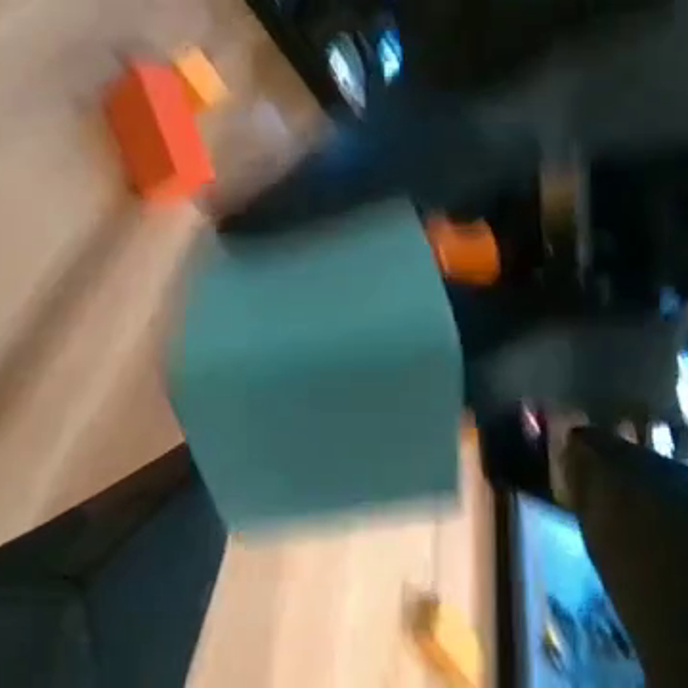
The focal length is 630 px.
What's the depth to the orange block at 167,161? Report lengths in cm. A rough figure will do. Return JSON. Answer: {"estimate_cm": 30}
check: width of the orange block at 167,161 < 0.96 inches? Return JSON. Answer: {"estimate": false}
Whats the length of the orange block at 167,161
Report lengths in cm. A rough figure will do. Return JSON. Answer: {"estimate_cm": 7}
